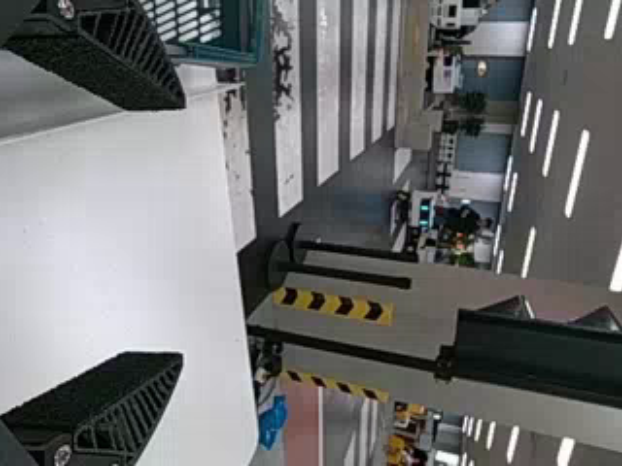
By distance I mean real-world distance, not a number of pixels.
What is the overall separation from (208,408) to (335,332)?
2108mm

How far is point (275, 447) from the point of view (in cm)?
313.9

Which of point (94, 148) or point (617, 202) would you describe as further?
point (617, 202)

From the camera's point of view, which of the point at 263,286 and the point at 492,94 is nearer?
the point at 263,286

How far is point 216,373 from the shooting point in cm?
74.6

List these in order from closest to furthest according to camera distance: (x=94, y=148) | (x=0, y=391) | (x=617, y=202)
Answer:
(x=0, y=391) < (x=94, y=148) < (x=617, y=202)

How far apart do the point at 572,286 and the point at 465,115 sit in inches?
489.56

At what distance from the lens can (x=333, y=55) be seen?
10.958ft

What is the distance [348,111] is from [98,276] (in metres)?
3.732

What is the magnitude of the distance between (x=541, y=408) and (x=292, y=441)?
6.385ft

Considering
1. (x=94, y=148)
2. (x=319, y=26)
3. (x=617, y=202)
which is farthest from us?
(x=617, y=202)

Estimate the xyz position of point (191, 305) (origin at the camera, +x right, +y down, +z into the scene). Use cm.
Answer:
(-17.9, 11.0, 65.3)

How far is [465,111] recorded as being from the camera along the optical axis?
1388.0 cm

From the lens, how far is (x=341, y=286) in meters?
2.842

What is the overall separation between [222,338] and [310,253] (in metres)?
2.726

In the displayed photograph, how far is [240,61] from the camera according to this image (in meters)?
0.413

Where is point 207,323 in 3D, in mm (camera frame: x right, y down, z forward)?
(-167, 147, 700)

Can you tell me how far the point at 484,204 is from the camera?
14.493 m

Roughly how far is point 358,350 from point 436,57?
8.022m

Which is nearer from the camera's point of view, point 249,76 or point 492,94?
point 249,76

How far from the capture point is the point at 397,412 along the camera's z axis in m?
11.007

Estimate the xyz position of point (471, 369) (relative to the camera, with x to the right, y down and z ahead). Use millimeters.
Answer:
(647, 553, 1651)

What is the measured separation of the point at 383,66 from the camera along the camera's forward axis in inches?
203.14
